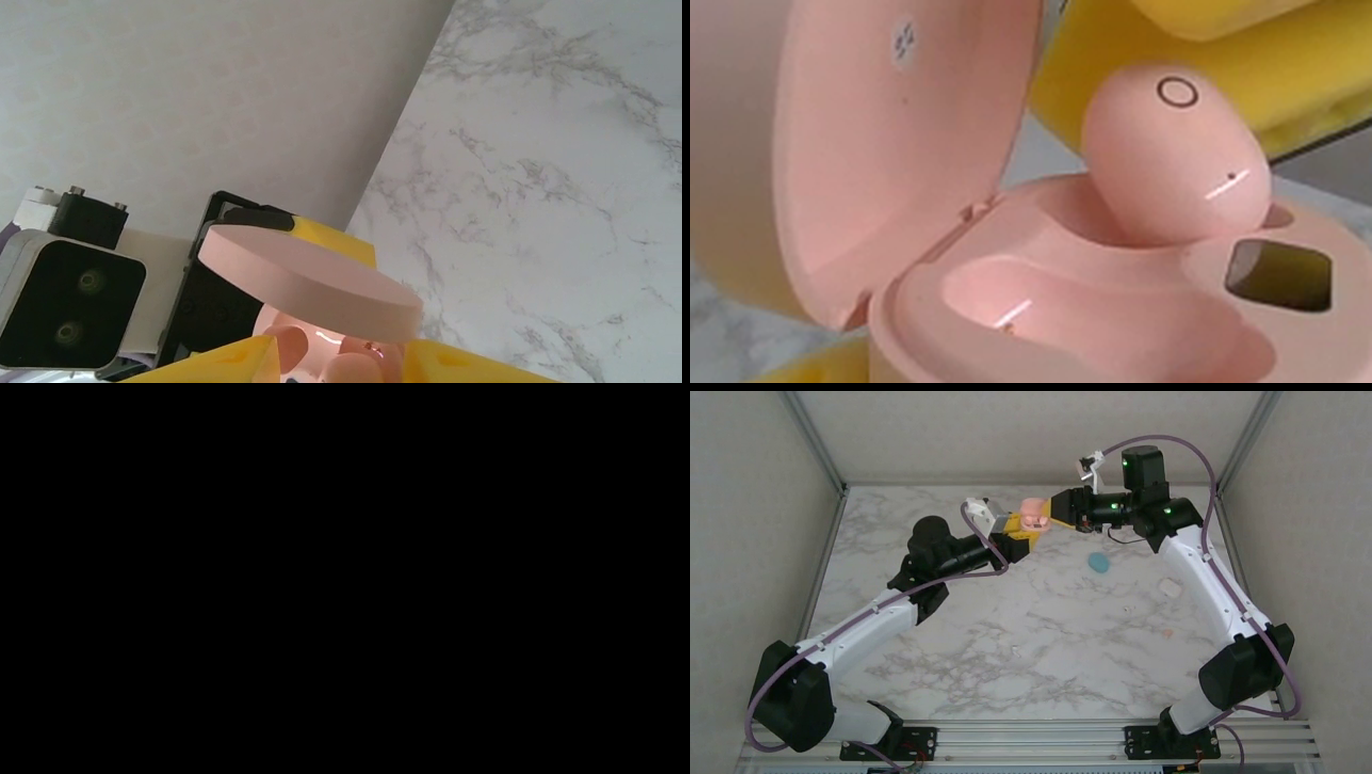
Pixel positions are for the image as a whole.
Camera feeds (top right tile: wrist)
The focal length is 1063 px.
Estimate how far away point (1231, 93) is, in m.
0.124
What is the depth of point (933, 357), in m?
0.068
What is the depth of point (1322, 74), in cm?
12.9
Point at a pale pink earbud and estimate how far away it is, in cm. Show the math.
Location: (1175, 148)
Edge pixels: (1082, 155), (1262, 155)
Size in pixels = 1262 − 1082 = 180 px
Real size ≈ 1.6 cm
Distance from the camera = focal length × real size / size in pixels = 1063 × 1.6 / 180 = 9.4 cm
